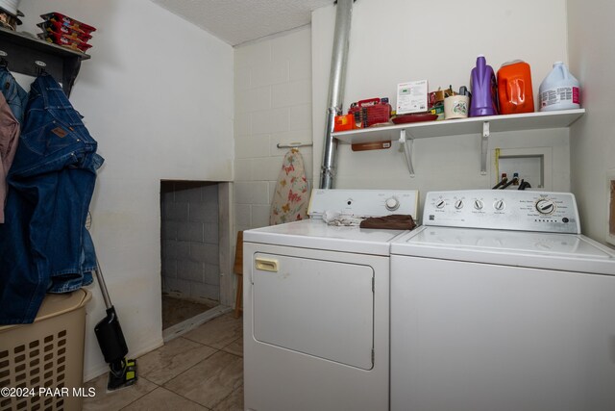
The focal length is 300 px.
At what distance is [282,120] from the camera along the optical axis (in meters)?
2.52

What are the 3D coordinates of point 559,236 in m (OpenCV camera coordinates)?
(1.01, 0.12, 1.22)

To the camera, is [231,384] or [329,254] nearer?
[329,254]

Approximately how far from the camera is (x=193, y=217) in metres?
3.01

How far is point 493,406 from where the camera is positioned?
0.94 m

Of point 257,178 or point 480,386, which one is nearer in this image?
point 480,386

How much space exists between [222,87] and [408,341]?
2463 mm

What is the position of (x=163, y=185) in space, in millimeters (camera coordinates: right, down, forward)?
(-1511, -212, 3205)

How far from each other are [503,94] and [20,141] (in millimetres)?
2210

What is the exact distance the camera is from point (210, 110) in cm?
256

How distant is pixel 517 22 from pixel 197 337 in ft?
9.36

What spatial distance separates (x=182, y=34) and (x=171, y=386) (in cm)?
240

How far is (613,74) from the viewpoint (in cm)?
102

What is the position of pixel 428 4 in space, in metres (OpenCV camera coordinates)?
(0.72, -1.20, 1.81)

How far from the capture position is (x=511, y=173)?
5.42 ft

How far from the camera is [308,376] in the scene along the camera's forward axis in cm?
125

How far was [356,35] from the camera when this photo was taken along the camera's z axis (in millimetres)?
2043

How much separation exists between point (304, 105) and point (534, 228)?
1731mm

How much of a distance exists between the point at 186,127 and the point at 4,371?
67.8 inches

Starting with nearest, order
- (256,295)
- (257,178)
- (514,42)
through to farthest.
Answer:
(256,295), (514,42), (257,178)

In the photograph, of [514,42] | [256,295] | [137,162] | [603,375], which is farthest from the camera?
[137,162]

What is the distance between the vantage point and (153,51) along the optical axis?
2115mm
